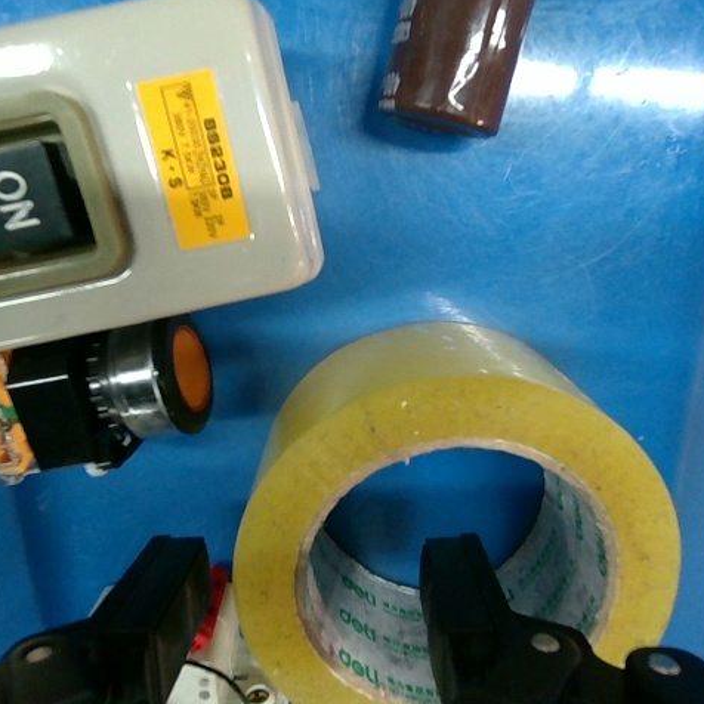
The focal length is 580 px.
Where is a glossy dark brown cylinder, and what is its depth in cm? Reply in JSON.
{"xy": [454, 61], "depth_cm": 12.4}
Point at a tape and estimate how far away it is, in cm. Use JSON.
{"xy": [457, 513], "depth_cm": 18.9}
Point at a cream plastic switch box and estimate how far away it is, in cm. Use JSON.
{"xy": [67, 172], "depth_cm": 10.5}
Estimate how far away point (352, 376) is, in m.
0.140
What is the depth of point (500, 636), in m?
0.100
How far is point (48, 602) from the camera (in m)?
0.193
